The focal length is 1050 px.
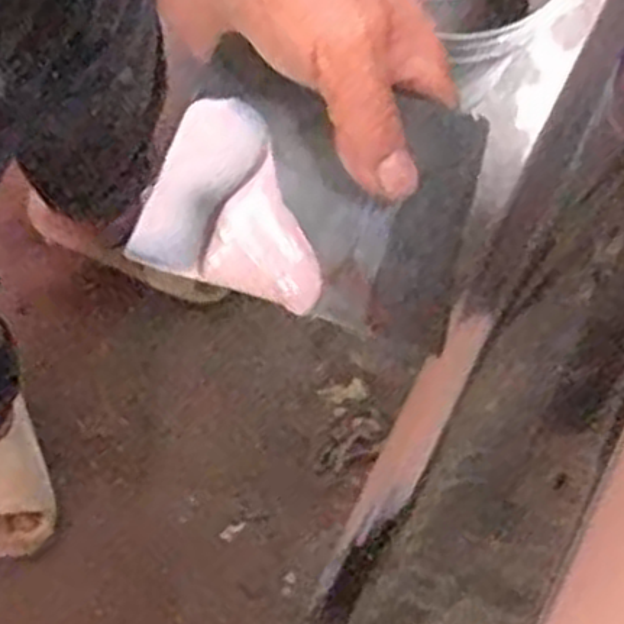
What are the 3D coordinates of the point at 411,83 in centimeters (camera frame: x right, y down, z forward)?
(3.5, -8.1, 37.7)

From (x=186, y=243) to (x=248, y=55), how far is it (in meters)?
0.071

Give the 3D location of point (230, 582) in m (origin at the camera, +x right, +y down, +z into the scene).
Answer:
(-0.103, 0.344, 1.311)

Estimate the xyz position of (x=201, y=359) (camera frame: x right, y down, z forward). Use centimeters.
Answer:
(-14.3, 6.2, 135.5)

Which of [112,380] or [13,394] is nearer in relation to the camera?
[13,394]

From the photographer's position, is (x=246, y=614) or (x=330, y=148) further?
(x=246, y=614)

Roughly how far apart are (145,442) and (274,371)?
19.3cm

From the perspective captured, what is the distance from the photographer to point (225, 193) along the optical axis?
15.08 inches

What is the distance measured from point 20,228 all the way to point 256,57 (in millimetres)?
1046

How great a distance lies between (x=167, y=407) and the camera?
135.7 cm

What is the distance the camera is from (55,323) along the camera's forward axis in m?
1.377

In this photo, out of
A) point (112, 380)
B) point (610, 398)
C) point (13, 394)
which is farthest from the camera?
point (112, 380)

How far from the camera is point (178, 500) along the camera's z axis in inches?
52.86

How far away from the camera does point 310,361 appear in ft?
4.482

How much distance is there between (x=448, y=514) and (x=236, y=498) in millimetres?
842

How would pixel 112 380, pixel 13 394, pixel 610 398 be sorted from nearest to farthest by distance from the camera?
pixel 610 398
pixel 13 394
pixel 112 380

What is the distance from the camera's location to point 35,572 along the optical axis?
1.337 metres

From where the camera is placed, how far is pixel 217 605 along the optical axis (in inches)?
51.52

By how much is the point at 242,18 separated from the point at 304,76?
30 millimetres

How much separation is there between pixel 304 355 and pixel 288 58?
1.017 m

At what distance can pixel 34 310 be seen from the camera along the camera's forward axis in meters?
1.375

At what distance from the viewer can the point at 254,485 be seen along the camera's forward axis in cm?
132.5
